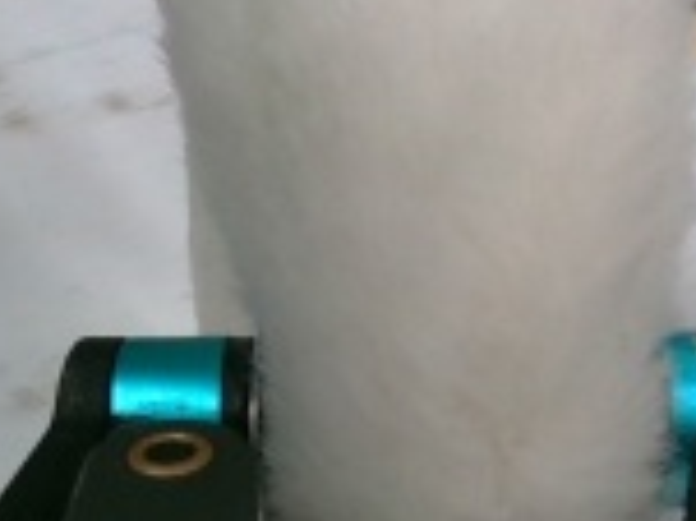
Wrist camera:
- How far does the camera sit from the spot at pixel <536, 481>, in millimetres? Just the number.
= 82
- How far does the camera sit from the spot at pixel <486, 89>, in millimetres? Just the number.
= 78
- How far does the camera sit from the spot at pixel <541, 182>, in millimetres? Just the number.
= 80
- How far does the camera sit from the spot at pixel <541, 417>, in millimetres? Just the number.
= 82
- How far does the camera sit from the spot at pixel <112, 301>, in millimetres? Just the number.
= 304
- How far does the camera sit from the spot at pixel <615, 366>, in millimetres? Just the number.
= 84
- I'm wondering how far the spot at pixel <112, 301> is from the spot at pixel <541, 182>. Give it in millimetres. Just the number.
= 241
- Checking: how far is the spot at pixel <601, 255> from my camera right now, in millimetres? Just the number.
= 82
